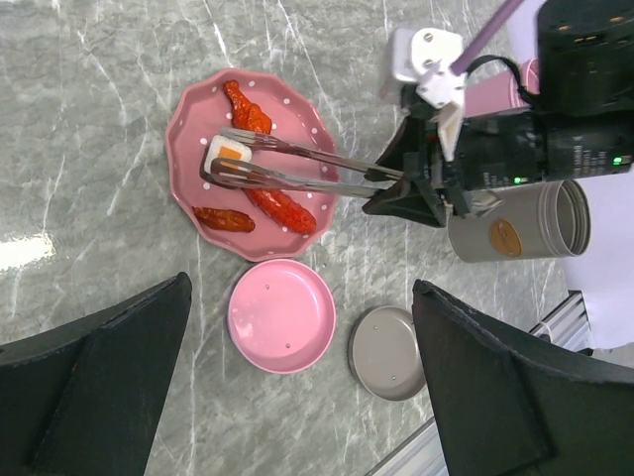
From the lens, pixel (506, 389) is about 0.08 meters away.
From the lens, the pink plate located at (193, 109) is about 0.37 meters away.
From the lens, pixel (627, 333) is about 0.80 meters away.
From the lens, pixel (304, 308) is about 0.42 meters away.
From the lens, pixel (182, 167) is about 0.36 meters away.
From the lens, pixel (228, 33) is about 0.41 meters away.
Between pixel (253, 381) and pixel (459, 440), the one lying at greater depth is pixel (253, 381).
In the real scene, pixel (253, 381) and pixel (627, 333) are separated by 0.82 meters, point to point.
